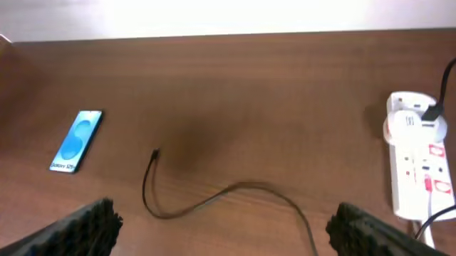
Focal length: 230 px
1. L/R offset to the black plug at <431, 112> from the tips? Round it.
29 cm right
2. On which side, left or right, of the fingers is the socket at <417, 171>?
right
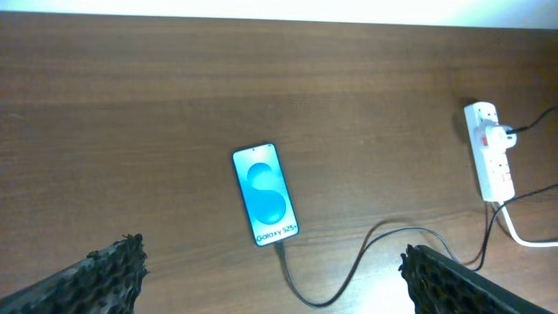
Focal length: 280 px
3. L/R offset to the phone at <265, 194> from the tips? Round it.
2 cm left
